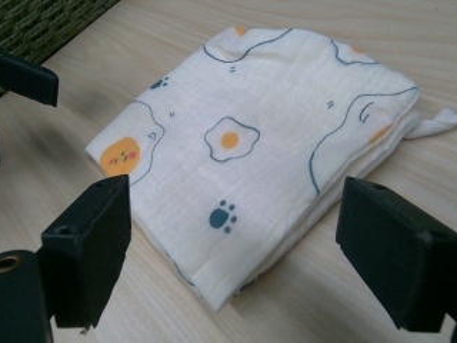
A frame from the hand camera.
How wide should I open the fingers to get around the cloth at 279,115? Roughly 154 mm
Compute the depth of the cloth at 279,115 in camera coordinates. Roughly 175 mm
